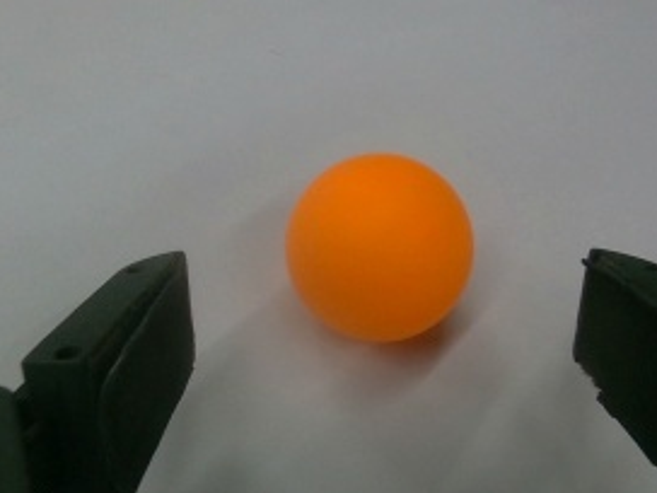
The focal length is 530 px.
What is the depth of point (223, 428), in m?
0.107
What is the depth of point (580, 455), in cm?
11.1
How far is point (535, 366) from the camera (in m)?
0.122
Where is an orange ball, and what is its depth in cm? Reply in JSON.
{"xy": [378, 247], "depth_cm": 9.7}
